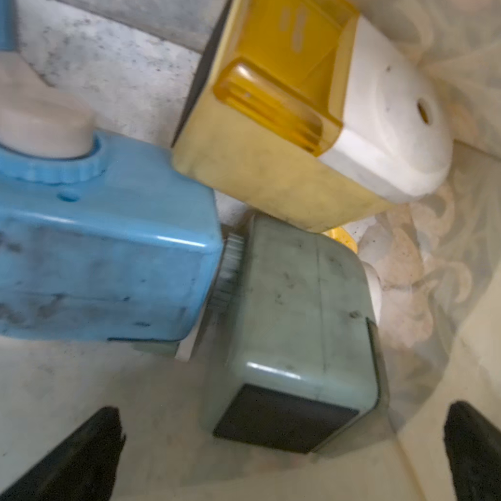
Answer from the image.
- What 3D move, in the hand's own frame, puts the fingertips on the sage green sharpener? Tell me briefly.
- The move is 0.017 meters to the right, 0.001 meters up and 0.037 meters forward.
